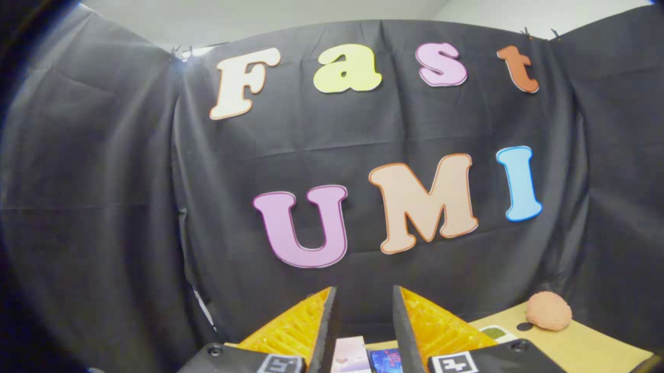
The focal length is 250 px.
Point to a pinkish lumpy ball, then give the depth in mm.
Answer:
(550, 311), 456 mm

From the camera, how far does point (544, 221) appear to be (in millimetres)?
757

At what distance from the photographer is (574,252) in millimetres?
713

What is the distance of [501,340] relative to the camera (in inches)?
19.58

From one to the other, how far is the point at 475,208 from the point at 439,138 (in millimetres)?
328

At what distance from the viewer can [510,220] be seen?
31.18 inches

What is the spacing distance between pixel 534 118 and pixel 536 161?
0.226 m

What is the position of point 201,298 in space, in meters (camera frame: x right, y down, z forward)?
(-0.558, 0.508, 0.838)

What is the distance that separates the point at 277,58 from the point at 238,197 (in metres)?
0.627

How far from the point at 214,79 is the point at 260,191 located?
1.874 feet

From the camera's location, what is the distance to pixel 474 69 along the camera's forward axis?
813 mm

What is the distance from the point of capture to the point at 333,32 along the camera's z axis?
854mm

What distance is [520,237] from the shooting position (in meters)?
0.780

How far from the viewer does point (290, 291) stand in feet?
2.802

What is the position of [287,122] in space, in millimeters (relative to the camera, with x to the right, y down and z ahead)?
(-161, -256, 857)
